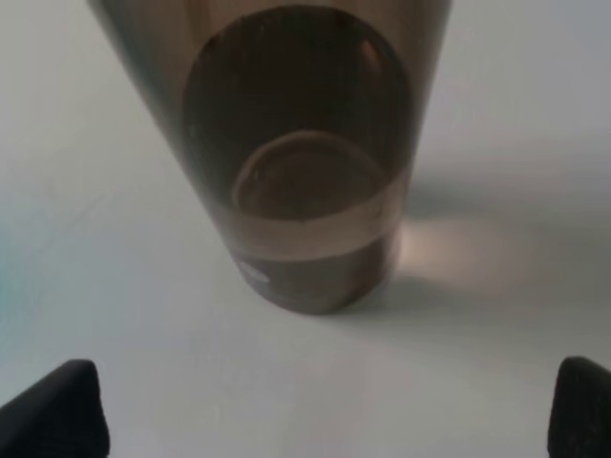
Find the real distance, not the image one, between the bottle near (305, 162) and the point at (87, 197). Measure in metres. roughly 0.156 meters
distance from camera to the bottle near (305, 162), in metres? roughly 0.131 meters
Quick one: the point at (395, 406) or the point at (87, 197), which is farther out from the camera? the point at (87, 197)
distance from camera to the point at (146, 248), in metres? roughly 0.243 meters
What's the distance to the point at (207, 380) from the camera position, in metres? roughly 0.221 meters
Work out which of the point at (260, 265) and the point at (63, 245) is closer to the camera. the point at (260, 265)
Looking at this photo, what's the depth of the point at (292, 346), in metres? roughly 0.224 meters
